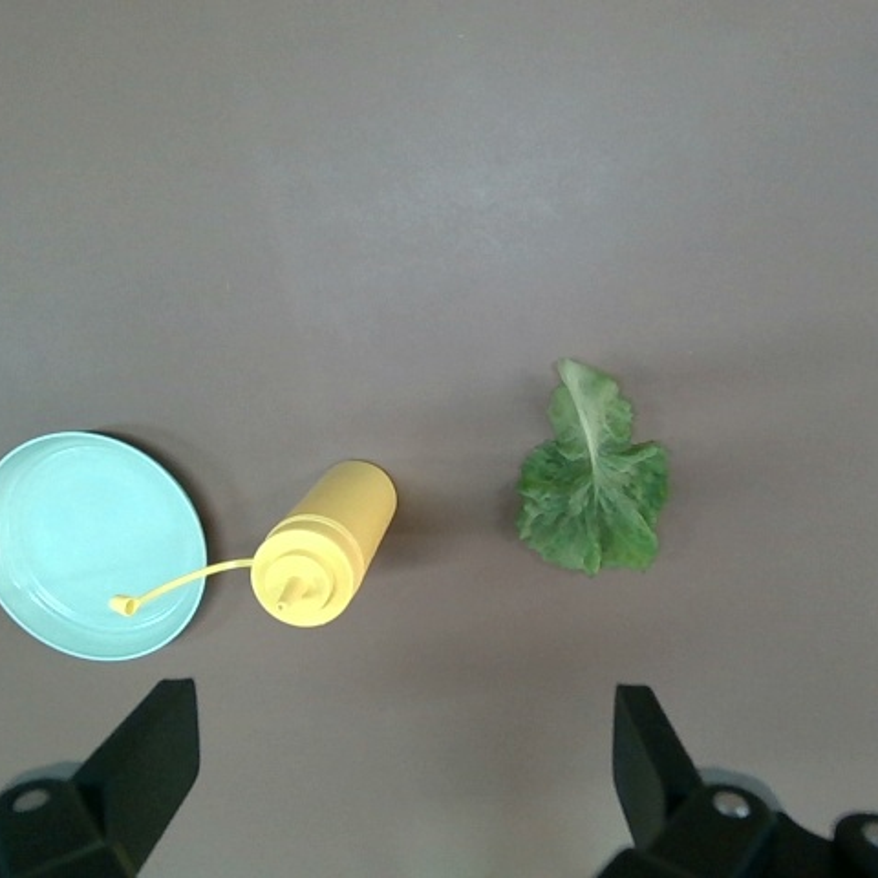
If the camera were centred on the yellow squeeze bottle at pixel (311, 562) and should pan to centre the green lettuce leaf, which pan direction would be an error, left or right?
Left.
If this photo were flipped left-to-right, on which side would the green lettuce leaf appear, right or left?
Left.
